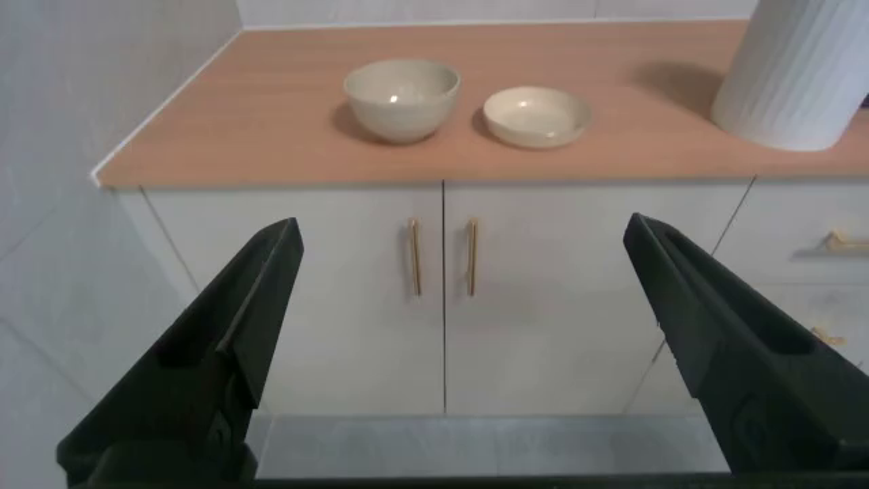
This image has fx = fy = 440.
[request] I'm about to grab the bowl at pixel (402, 90). How wide is it in m? Reply in plain English.
[reply] The bowl at pixel (402, 90) measures 0.120 m across.
